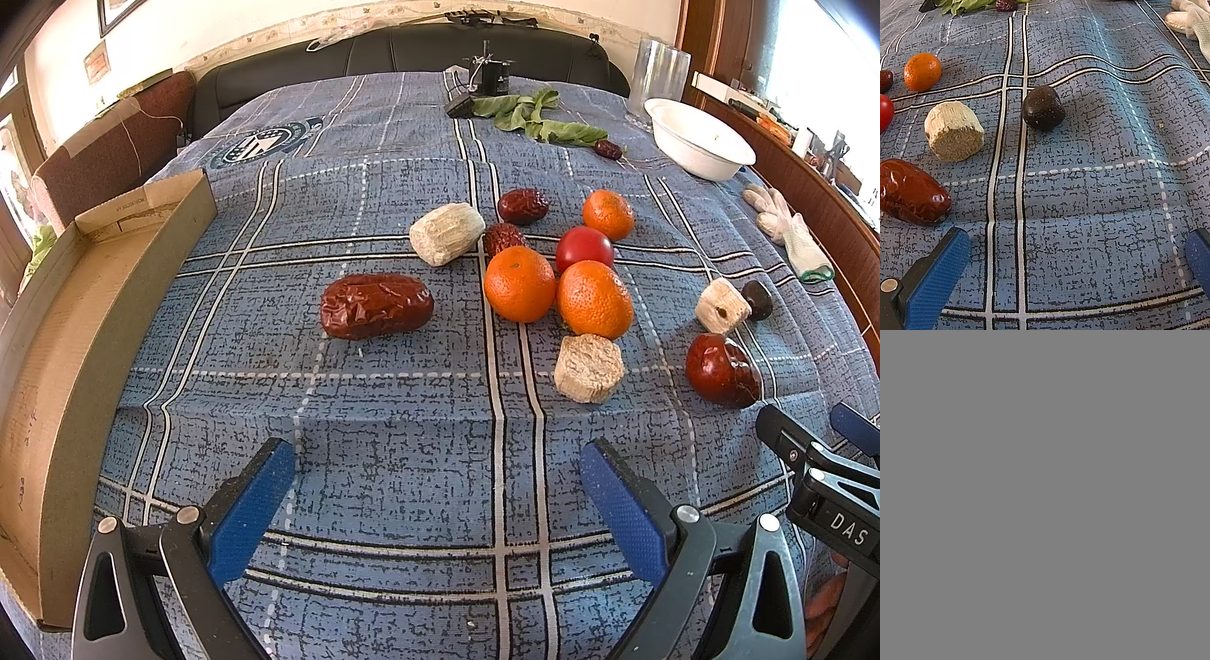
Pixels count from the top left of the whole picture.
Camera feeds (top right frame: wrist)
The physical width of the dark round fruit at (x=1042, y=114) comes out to 2.4 cm.
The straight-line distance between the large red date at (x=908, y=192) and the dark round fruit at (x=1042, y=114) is 8.3 cm.
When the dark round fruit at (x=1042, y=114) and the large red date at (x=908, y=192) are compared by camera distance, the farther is the dark round fruit.
